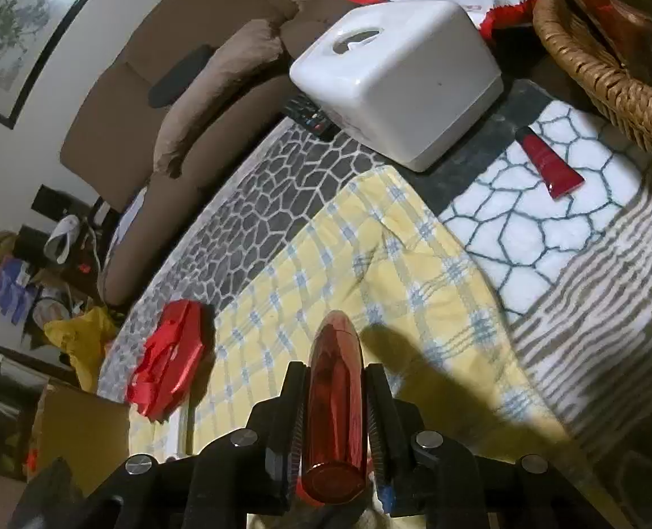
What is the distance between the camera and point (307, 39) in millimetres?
825

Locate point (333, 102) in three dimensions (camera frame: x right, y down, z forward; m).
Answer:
(0.005, -0.118, 0.234)

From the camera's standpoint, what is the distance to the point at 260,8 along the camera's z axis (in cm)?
113.9

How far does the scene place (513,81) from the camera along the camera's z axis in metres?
0.228

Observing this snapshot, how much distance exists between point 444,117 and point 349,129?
8.8 cm

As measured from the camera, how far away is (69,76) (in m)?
1.182

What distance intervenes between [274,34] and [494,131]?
95.3 centimetres

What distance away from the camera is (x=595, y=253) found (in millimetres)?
142

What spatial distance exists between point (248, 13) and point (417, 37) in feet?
4.483

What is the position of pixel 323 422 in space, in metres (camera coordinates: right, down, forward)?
(-0.001, 0.046, 0.095)

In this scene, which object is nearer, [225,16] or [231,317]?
[231,317]

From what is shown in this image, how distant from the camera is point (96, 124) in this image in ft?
4.178

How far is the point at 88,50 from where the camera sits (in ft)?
3.762

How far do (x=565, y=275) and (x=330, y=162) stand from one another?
10.42 inches

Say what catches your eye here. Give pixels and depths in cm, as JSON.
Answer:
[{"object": "small red squeeze tube", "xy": [549, 163], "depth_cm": 17.3}, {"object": "white tissue box", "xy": [399, 76], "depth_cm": 19.5}, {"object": "red glossy tube", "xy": [335, 415], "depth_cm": 9.7}]

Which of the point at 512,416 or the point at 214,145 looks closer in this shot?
the point at 512,416

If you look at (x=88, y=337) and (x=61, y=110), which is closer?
(x=88, y=337)

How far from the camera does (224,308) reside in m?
0.373
